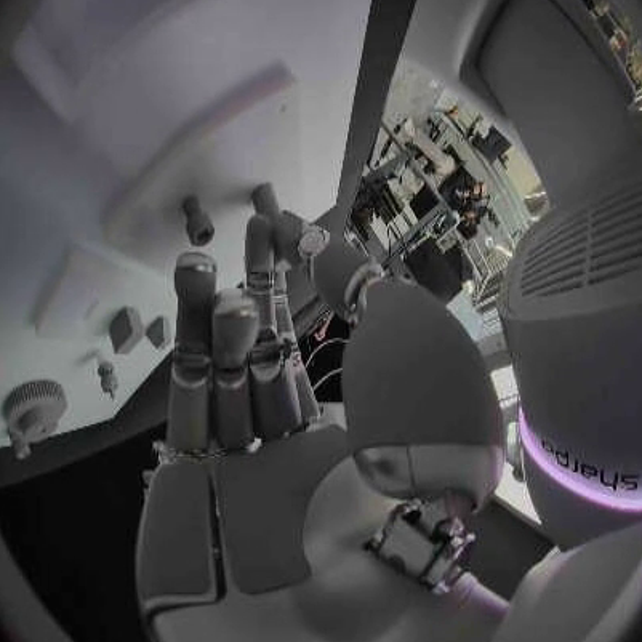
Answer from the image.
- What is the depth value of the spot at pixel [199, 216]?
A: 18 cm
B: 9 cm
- B
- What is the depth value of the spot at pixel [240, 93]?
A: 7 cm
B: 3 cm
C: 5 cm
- A
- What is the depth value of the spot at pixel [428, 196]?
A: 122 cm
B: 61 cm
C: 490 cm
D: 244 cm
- A
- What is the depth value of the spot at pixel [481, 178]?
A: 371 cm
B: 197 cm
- B
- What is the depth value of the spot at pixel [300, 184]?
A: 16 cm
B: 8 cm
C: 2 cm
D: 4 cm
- A
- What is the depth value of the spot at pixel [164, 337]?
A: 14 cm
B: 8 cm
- A
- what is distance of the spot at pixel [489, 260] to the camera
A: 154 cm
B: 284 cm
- B
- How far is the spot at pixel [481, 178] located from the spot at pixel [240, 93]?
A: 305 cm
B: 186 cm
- A
